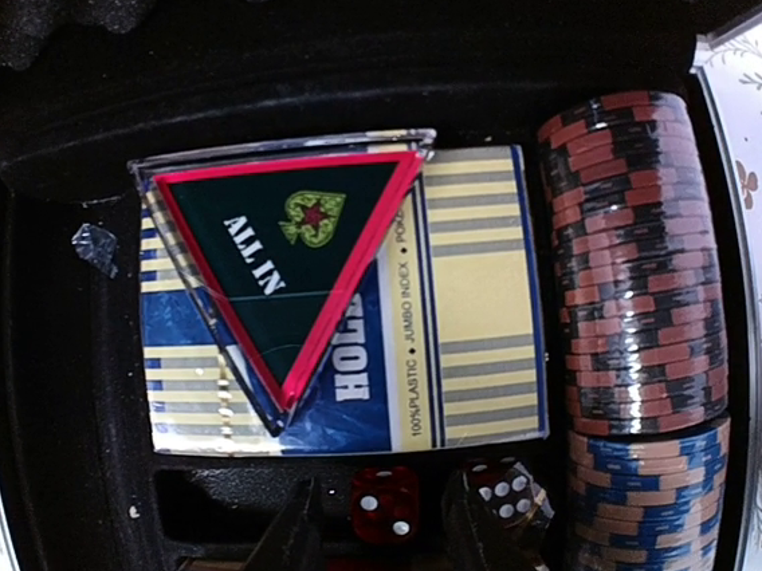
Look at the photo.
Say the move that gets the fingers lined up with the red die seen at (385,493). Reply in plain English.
Go 0.0 centimeters right and 0.1 centimeters up.
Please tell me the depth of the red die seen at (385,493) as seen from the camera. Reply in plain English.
I'd estimate 9.3 centimeters.
